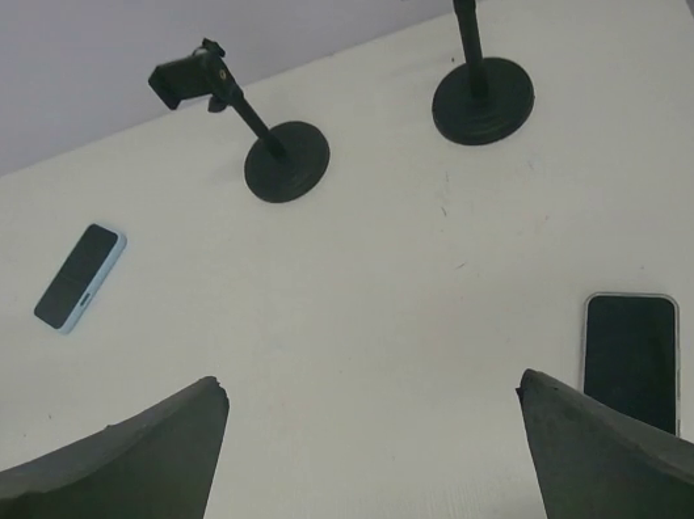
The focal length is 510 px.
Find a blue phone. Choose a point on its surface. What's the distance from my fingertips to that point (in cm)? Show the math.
Where the fingertips would meet: pixel (372, 381), depth ≈ 14.9 cm
Blue phone: pixel (80, 275), depth ≈ 67.2 cm
Forward = object depth - fingertip depth = 67.2 - 14.9 = 52.3 cm
Right of the fingertips ≈ -39.0 cm
Down from the fingertips ≈ -7.8 cm
Straight-line distance = √(forward² + right² + down²) = √(52.3² + (-39.0)² + (-7.8)²) = 65.7 cm
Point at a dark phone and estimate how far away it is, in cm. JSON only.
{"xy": [630, 357], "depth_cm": 43.2}
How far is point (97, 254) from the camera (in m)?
0.68
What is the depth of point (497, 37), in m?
0.60
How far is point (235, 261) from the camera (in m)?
0.61
